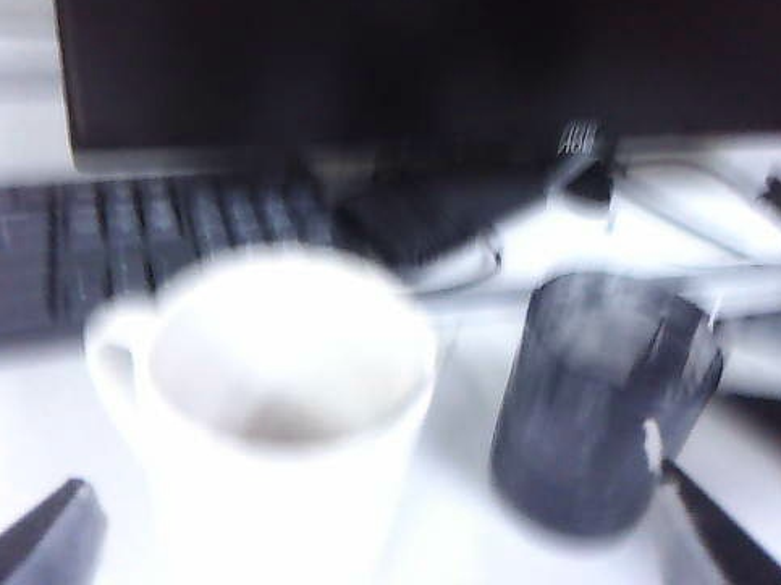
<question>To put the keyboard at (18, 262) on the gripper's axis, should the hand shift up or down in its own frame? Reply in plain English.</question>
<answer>To aim directly at the keyboard at (18, 262), the end effector must shift, in its own frame, down.</answer>
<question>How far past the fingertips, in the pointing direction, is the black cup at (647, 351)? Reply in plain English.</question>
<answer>It's 6.7 in.</answer>
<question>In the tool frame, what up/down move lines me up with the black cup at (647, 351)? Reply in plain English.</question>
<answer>The up/down move of the end effector in its own frame that lines it up with the black cup at (647, 351) is 4.8 in down.</answer>
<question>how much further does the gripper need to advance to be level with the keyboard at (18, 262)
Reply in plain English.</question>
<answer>The keyboard at (18, 262) is 9.5 in ahead.</answer>
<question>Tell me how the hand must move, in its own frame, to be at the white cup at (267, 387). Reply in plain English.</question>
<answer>Move the gripper 2.1 in to the left, 4.2 in down and 5.2 in forward.</answer>
